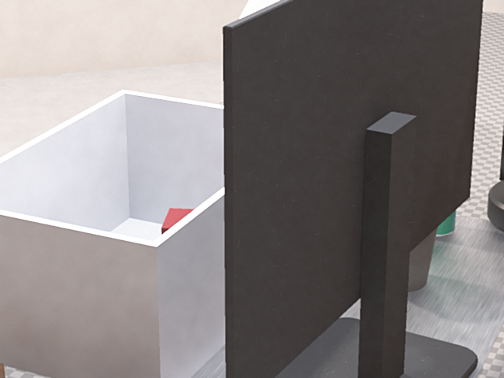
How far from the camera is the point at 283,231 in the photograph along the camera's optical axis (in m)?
1.09

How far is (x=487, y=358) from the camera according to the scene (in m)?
1.38

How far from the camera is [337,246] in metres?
1.20

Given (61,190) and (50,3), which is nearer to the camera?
(61,190)

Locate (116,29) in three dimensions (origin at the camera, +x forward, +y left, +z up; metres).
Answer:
(4.471, 0.449, 0.530)

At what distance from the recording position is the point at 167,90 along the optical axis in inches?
169.53

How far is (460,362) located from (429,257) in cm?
18.9

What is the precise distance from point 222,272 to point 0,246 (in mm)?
226

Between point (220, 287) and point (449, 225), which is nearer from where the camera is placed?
point (220, 287)

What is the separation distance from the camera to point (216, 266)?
1359 millimetres

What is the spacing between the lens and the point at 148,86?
4351 mm

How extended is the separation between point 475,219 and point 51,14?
290.8cm

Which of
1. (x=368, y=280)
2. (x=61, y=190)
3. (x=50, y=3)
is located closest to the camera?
(x=368, y=280)

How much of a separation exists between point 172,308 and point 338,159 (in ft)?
0.78

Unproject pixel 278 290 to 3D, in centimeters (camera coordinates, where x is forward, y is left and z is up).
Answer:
(110.7, -2.2, -8.4)

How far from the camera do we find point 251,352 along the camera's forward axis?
42.70 inches

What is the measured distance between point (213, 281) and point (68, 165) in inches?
11.24

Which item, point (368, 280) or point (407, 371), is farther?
point (407, 371)

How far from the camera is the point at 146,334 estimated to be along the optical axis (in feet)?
4.17

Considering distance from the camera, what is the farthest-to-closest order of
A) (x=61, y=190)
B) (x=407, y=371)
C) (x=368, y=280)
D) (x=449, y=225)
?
(x=449, y=225)
(x=61, y=190)
(x=407, y=371)
(x=368, y=280)

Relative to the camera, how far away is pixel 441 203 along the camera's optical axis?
4.646 feet

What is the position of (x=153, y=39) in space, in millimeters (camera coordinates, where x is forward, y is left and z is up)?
(4518, 332, 501)

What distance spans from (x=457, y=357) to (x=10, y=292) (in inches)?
17.87
